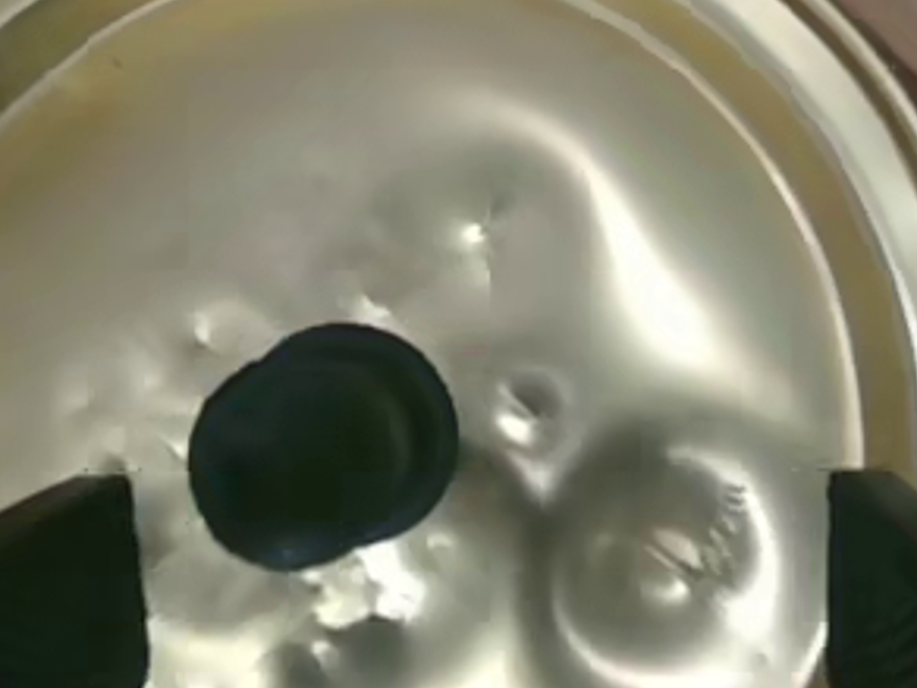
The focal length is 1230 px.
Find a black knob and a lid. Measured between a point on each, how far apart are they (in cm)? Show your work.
Black knob: at (321, 453), depth ≈ 12.9 cm
Lid: at (453, 86), depth ≈ 16.2 cm
Gap across the image ≈ 4.3 cm
Depth gap = 16.2 - 12.9 = 3.3 cm
Total distance = √(gap across the image² + depth gap²) = √(4.3² + 3.3²) = 5.4 cm
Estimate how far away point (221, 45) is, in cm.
16.4
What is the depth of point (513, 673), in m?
0.15
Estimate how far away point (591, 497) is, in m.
0.15
